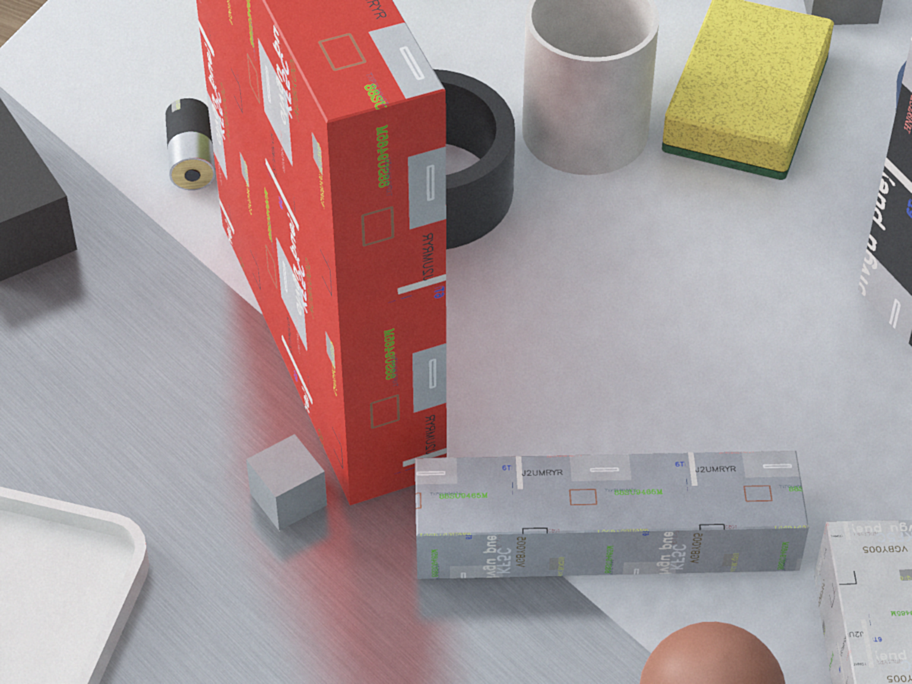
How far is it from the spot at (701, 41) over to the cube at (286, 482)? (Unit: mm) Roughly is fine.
Approx. 394 mm.
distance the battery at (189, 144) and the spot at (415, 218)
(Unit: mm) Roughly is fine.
Approx. 306 mm.
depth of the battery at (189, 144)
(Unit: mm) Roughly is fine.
Approx. 1214 mm.
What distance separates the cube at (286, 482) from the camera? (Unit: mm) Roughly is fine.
Approx. 1057 mm.
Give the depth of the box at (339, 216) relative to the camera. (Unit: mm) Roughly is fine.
Approx. 925 mm.
